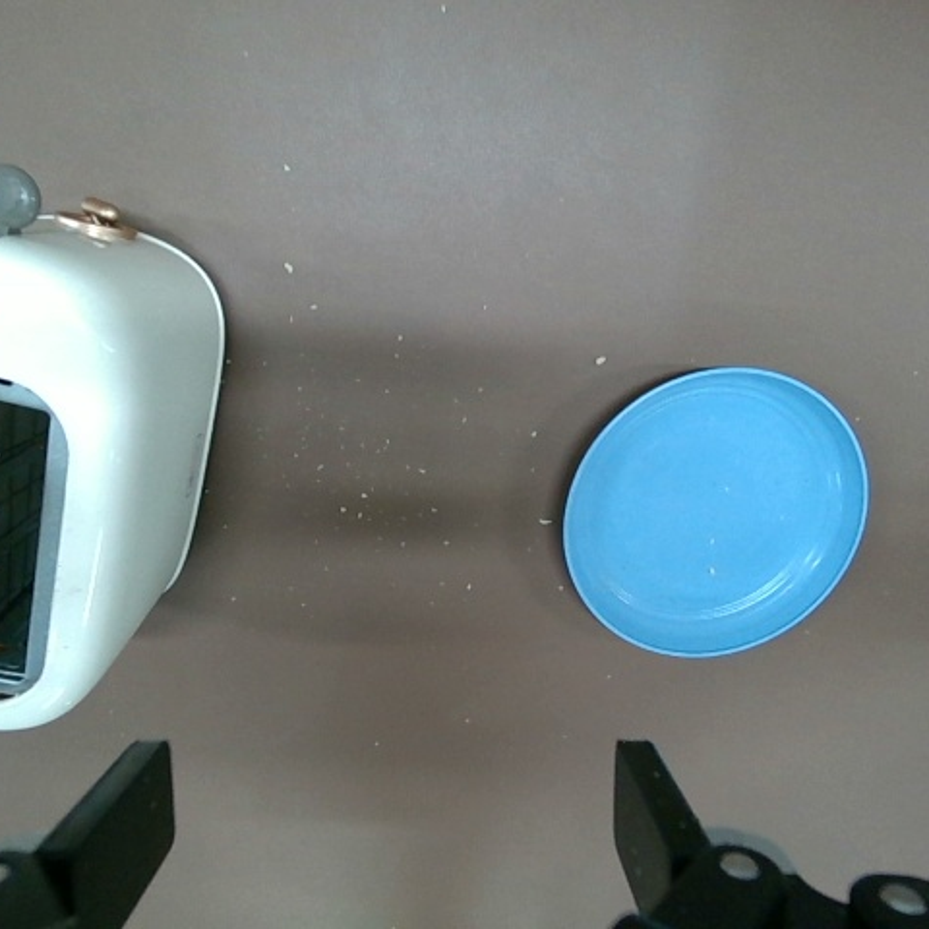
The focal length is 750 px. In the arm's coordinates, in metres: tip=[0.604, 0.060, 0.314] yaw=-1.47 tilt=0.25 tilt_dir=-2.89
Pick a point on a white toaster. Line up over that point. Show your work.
White toaster: at (109, 389)
Going straight down, the gripper lands at: (406, 401)
Gap right in the picture ≈ -0.116 m
Gap up in the picture ≈ 0.048 m
Picture right, in the arm's axes = (cos(yaw), sin(yaw)) = (cos(-1.47), sin(-1.47)) = (0.101, -0.995)
Picture up, in the arm's axes = (-sin(yaw), cos(yaw)) = (0.995, 0.101)
Move = gap right × picture right + gap up × picture up = -0.116 × (0.101, -0.995) + 0.048 × (0.995, 0.101) = (0.036, 0.120) m
Target = tip + move = (0.604, 0.060) + (0.036, 0.120) = (0.640, 0.180) m
Distance to move = √(0.036² + 0.120²) = 0.125 m
Lined up already (within 0.02 m)? 0.125 ≥ 0.02, so no
